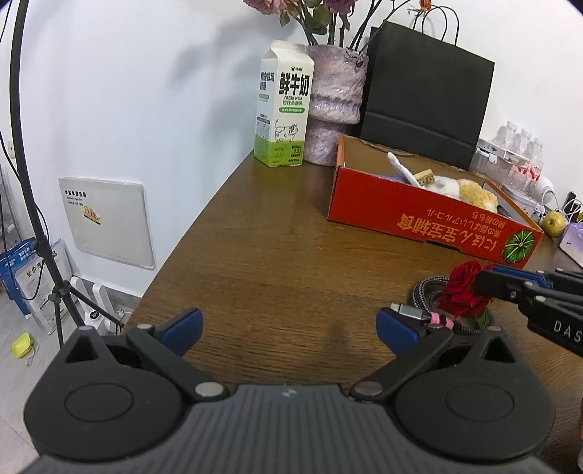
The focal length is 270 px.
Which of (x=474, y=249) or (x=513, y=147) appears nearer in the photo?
(x=474, y=249)

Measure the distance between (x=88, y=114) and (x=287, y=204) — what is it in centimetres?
72.8

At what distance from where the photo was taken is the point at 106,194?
2.359 ft

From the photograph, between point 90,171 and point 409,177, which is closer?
point 409,177

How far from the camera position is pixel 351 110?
1.469ft

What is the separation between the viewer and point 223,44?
0.484 m

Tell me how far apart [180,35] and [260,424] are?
0.729m

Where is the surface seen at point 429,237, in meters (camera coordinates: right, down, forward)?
(0.174, -0.008, 0.310)

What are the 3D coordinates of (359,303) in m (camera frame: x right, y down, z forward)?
(0.058, 0.050, 0.219)

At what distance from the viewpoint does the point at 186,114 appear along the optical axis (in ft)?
1.916

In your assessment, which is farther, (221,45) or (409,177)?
(221,45)

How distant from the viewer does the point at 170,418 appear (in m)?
0.045

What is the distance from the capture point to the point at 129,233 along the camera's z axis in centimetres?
79.4

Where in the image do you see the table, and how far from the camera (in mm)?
[277, 263], 251 mm

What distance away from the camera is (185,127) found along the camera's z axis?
1.979ft

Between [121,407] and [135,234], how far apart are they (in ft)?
2.911

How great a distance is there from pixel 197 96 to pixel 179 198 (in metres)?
0.290

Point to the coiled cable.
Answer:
(430, 292)

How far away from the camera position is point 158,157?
25.68 inches
